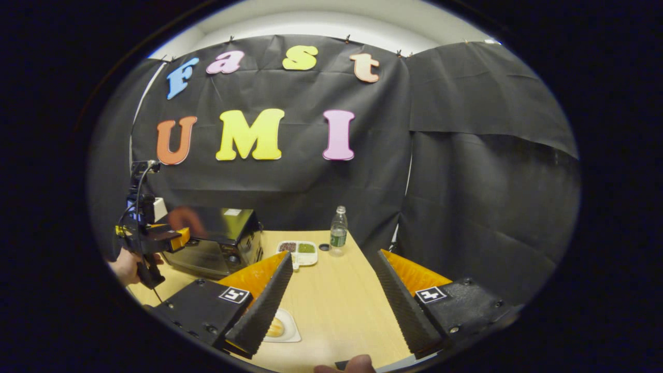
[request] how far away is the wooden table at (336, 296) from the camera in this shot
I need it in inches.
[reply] About 15.2 inches.
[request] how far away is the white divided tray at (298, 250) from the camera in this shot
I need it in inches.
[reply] About 22.5 inches.
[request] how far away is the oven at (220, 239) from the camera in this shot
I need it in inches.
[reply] About 12.7 inches.
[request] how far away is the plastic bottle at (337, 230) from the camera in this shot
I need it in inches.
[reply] About 21.6 inches.
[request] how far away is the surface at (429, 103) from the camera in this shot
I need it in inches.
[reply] About 28.8 inches.
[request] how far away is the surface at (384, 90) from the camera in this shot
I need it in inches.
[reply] About 32.1 inches.
